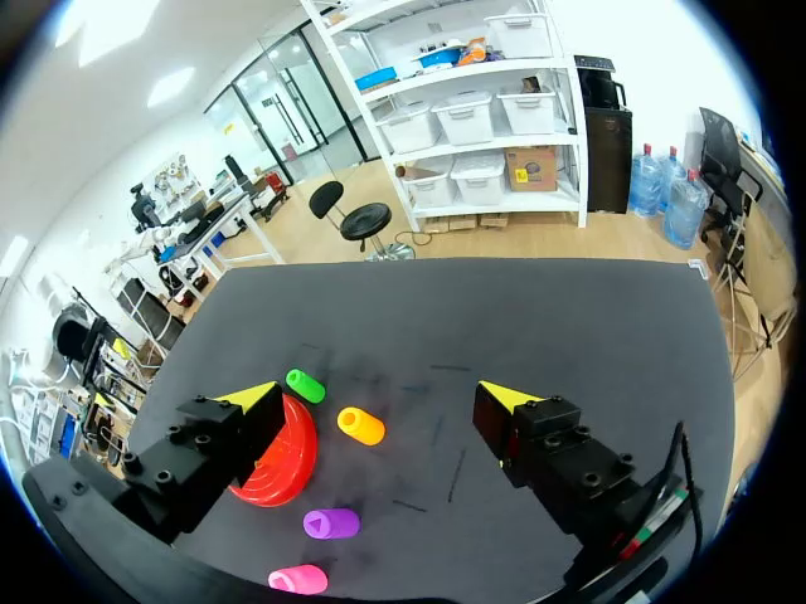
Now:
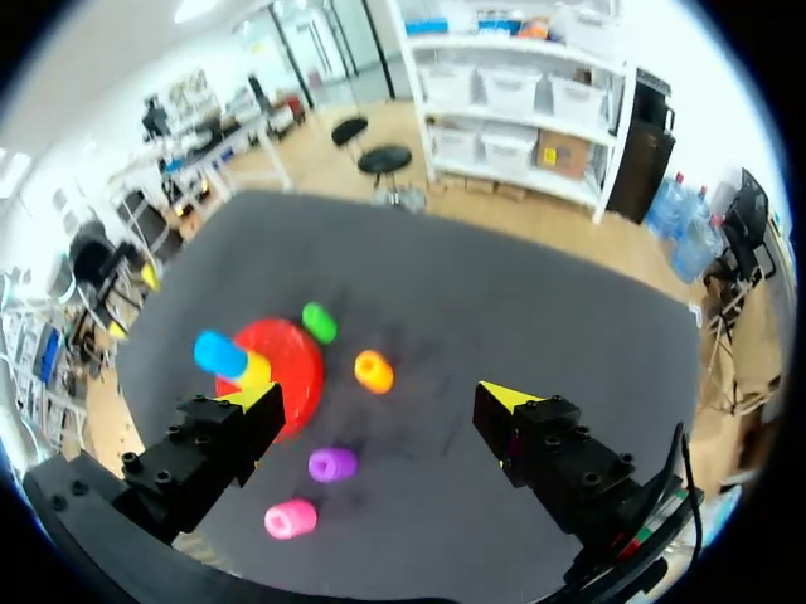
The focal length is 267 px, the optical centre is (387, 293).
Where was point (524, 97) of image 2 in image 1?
[480, 123]
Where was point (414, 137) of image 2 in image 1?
[391, 193]
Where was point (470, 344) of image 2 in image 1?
[460, 378]
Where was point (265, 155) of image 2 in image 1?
[254, 237]
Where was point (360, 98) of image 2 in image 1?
[335, 166]
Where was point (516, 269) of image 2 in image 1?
[496, 290]
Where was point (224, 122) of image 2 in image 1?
[210, 206]
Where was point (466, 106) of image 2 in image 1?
[430, 148]
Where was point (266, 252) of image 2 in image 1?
[254, 326]
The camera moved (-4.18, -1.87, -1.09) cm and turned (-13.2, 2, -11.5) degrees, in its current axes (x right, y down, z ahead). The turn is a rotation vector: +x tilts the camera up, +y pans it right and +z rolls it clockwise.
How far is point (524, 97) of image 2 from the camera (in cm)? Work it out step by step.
In image 1: (480, 123)
Lens distortion: too large to triangulate
Estimated depth ≈ 84.7 cm
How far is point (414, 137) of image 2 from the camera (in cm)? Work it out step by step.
In image 1: (391, 193)
Lens distortion: too large to triangulate
Estimated depth ≈ 207.1 cm
